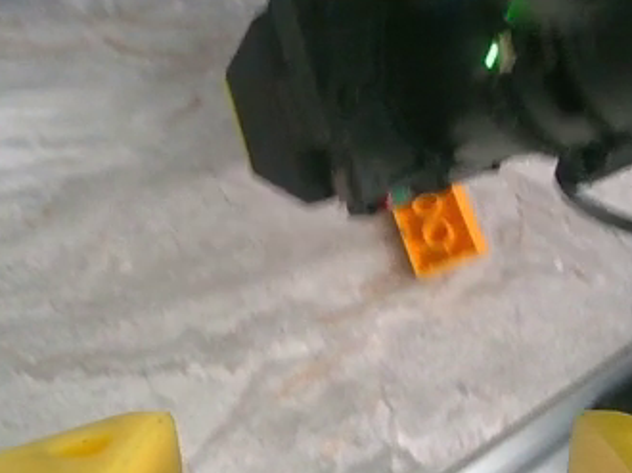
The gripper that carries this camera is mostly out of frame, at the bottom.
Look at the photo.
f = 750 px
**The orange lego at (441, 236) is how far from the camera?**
Roughly 35.4 centimetres

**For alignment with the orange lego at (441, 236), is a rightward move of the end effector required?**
Yep

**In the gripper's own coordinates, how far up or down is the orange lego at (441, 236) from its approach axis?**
Down: 10.8 centimetres

